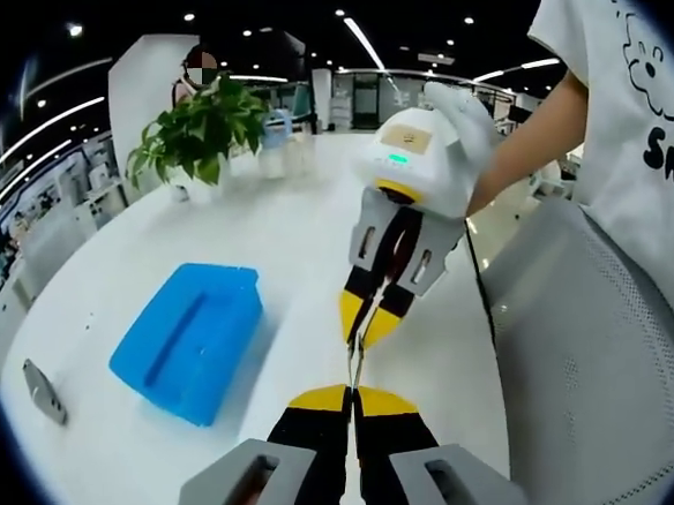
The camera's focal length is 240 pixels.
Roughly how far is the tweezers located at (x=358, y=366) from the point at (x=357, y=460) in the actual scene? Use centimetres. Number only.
8.5
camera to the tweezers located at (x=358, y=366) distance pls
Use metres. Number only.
0.196
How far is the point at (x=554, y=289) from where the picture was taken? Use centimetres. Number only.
17.8
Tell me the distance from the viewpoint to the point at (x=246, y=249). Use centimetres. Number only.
38.2
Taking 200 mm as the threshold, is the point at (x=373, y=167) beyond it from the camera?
No
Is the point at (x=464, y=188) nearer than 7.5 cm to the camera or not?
No
